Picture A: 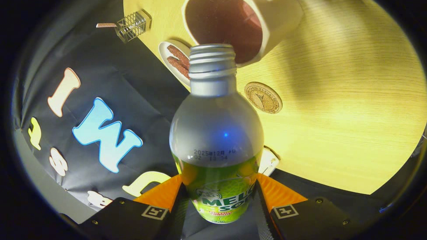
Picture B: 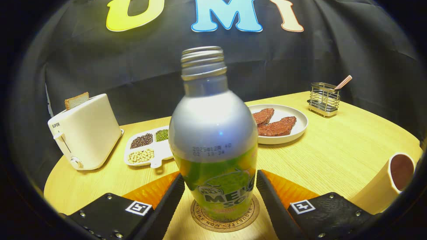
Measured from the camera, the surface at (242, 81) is 59.9 cm away.
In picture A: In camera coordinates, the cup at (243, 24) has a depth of 13.9 cm.
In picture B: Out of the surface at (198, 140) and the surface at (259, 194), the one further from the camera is the surface at (259, 194).
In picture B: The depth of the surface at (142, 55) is 44.7 cm.
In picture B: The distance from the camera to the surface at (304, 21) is 51.5 cm.
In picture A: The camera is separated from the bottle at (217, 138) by 7.6 cm.
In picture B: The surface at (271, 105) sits 43.0 cm from the camera.
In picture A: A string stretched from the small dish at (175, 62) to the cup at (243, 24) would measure 35.2 cm.
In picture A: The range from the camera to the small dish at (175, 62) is 43.7 cm.
